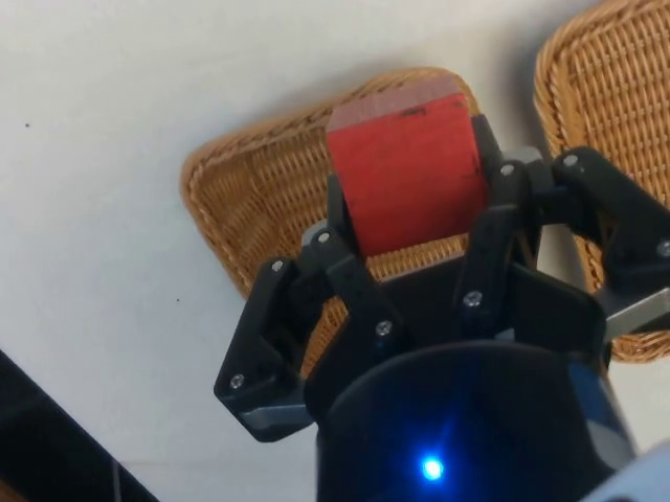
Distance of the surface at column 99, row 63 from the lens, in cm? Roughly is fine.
about 43 cm

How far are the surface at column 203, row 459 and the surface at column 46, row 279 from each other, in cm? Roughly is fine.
about 28 cm

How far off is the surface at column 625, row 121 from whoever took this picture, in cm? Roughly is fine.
about 44 cm

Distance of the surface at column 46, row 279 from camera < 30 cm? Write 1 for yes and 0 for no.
0

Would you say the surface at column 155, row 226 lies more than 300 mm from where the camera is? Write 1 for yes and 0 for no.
1

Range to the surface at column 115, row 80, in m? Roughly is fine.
about 0.43 m

